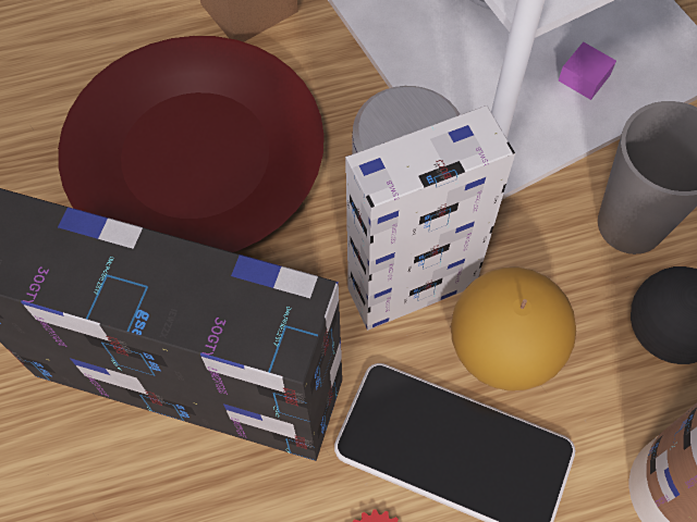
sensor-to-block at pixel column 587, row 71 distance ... 0.72 m.
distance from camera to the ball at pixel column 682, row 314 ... 0.59 m.
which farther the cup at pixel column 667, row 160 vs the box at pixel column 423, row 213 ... The cup.
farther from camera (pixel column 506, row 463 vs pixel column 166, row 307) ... Pixel column 506, row 463.
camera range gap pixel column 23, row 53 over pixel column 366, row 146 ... 0.17 m.
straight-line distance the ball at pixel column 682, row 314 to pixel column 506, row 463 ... 0.15 m.
